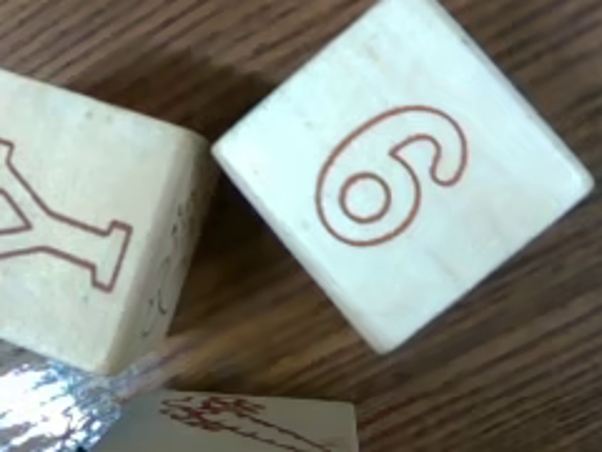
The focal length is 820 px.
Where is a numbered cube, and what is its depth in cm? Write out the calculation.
Pixel: (407, 172)
Opposite edges: (313, 61), (490, 272)
Size in pixels = √((490 - 313)² + (272 - 61)²) = 275 px
True size ≈ 3.0 cm
Depth = focal length × true size / size in pixels = 820 × 3.0 / 275 = 8.9 cm
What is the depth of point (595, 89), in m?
0.113
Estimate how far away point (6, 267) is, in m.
0.095
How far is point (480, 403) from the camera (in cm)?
11.5
